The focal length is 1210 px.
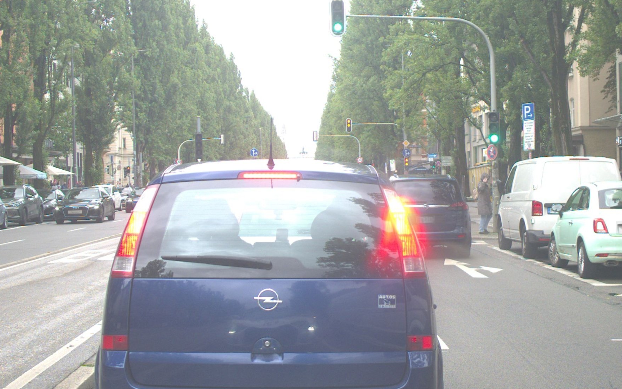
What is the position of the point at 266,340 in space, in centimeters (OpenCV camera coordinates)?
(-20, 64, 532)

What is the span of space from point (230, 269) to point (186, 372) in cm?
50

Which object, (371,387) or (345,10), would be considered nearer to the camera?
(371,387)

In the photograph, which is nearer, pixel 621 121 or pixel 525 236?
pixel 525 236

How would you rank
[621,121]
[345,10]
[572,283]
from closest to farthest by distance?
[572,283] < [345,10] < [621,121]

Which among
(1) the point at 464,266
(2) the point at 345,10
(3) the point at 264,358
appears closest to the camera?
(3) the point at 264,358

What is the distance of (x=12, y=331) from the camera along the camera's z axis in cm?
1130

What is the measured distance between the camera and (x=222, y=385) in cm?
528

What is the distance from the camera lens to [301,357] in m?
5.34

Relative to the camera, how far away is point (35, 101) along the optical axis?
6844cm

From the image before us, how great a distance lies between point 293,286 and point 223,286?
0.34 metres

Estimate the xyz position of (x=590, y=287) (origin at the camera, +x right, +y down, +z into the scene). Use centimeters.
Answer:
(401, 133, 1732)

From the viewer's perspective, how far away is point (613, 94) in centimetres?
7172

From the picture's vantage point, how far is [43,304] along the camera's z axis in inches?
540

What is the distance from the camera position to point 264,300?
17.5 feet

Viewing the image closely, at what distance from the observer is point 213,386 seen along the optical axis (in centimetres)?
532

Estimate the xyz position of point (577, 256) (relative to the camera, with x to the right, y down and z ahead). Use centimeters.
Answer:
(441, 102, 1991)

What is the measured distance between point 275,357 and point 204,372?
319mm

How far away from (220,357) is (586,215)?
14.7 m

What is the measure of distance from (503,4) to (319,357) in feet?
138

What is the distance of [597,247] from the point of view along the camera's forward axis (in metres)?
18.2

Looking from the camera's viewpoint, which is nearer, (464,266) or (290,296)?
(290,296)

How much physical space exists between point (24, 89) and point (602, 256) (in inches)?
1929
